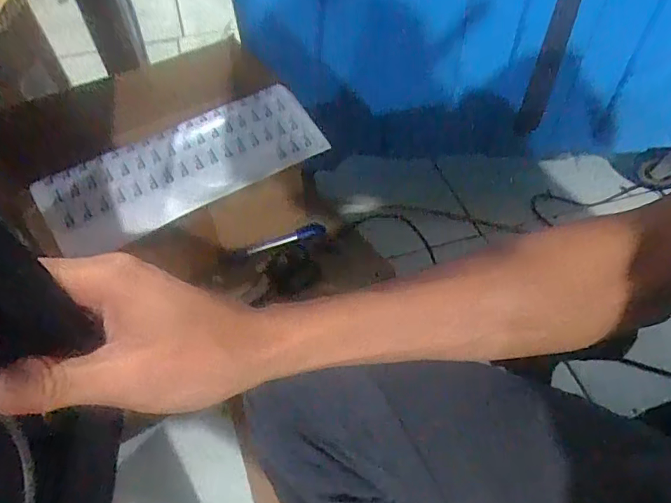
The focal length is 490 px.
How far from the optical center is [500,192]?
79.6 centimetres

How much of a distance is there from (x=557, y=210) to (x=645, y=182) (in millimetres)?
160

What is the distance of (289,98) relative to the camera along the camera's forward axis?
0.514m

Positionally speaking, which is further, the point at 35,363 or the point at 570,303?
the point at 570,303

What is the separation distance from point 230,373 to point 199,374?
1.5 centimetres

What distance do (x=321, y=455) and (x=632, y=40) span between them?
56.7 cm

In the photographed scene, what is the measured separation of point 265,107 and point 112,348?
34.0 cm

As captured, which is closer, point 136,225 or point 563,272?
point 563,272

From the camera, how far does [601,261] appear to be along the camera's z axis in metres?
0.286

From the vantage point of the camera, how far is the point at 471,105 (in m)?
0.612

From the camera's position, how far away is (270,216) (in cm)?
63.8

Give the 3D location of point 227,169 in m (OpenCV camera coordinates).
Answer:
(-0.100, -0.076, 0.450)

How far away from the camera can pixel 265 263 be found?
23.38 inches

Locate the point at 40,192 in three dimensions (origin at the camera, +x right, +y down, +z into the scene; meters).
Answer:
(-0.253, -0.051, 0.417)

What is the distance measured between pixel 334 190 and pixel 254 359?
559 millimetres

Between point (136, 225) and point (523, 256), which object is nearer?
point (523, 256)

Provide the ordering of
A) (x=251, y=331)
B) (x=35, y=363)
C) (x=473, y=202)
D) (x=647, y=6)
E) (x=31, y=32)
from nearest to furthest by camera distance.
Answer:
(x=35, y=363) < (x=251, y=331) < (x=647, y=6) < (x=31, y=32) < (x=473, y=202)

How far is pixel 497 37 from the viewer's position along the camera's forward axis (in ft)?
1.666

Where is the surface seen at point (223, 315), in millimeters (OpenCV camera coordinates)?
(-54, 31, 233)

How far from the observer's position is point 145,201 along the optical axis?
0.424 meters

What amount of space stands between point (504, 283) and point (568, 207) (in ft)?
1.897

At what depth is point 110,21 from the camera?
0.625m

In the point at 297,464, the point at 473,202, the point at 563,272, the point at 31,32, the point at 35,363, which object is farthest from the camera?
the point at 473,202
